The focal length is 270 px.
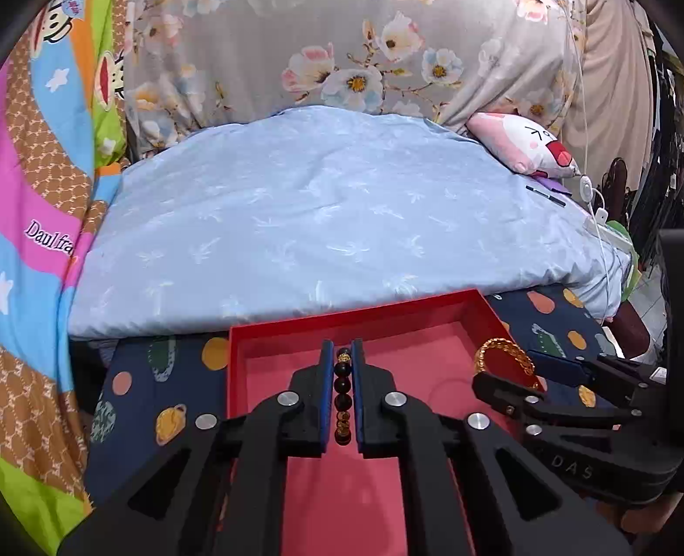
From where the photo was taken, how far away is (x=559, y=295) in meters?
0.31

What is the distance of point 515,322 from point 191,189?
0.57 metres

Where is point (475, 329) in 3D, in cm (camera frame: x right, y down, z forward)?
(14.0, 5.4, 25.4)

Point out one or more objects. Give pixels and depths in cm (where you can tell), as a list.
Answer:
- red box [429,306]: 25.0 cm
- white cable [597,212]
- bangle [505,354]
- light blue quilt [320,212]: 37.4 cm

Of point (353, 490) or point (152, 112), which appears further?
point (152, 112)

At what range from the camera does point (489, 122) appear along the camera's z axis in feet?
2.46

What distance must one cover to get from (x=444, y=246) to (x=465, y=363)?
6.24 inches

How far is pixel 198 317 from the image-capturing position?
234mm

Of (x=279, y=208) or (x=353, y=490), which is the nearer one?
(x=353, y=490)

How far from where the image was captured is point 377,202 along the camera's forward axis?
0.41 m

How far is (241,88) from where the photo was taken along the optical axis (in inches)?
27.25

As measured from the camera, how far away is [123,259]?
276 millimetres

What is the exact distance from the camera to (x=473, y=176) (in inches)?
22.99

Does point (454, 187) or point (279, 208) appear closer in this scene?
point (279, 208)

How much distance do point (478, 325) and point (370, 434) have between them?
22.7 cm

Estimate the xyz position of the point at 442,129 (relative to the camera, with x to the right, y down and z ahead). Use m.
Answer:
(0.385, -0.566, 0.859)

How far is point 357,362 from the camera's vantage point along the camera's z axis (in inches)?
4.04

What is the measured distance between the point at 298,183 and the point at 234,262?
0.22 metres
